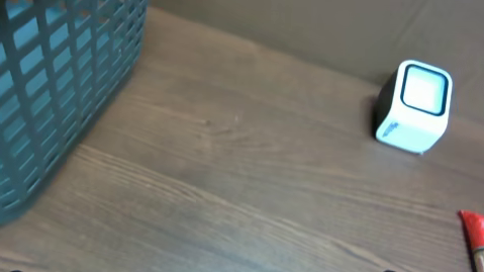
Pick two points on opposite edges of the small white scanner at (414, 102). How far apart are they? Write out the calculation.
Real size ≈ 14.1 cm
Endpoints: (400, 147), (428, 64)
Size in the image = √((428 − 400)² + (147 − 64)²) = 88 px
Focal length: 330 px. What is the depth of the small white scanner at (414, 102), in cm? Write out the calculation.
Distance from the camera = focal length × real size / size in the image = 330 × 14.1 / 88 = 52.9 cm
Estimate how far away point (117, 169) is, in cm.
42.6
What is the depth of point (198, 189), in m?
0.427
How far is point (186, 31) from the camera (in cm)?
63.0
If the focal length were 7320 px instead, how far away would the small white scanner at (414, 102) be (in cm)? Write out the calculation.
Distance from the camera = focal length × real size / size in the image = 7320 × 14.1 / 88 = 1172.9 cm
